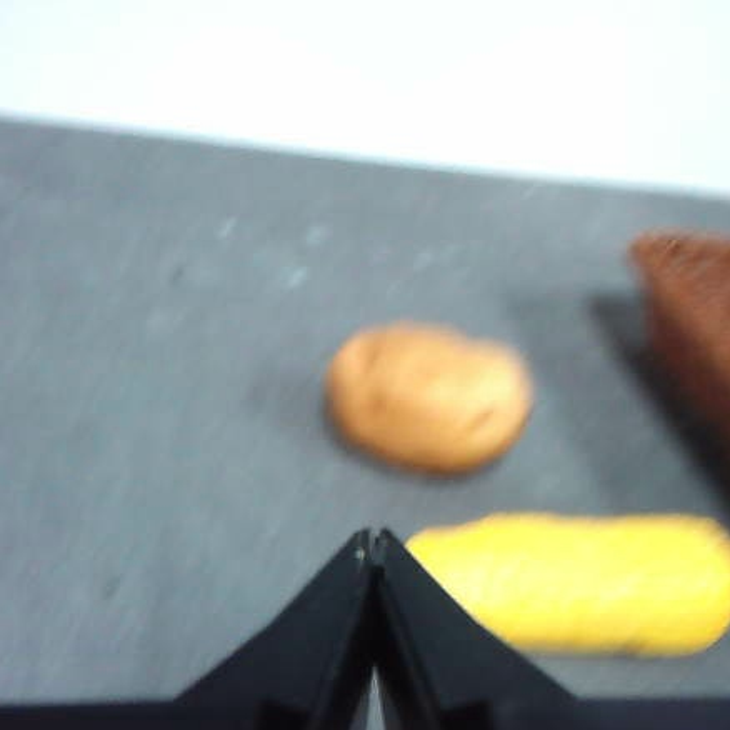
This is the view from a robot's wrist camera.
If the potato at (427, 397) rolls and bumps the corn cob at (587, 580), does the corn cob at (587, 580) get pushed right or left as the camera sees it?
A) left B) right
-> B
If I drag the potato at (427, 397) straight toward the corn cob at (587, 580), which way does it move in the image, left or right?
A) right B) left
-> A
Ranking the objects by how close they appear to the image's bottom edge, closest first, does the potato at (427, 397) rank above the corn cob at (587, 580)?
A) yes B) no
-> B
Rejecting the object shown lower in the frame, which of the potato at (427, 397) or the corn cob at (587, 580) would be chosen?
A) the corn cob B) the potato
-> B
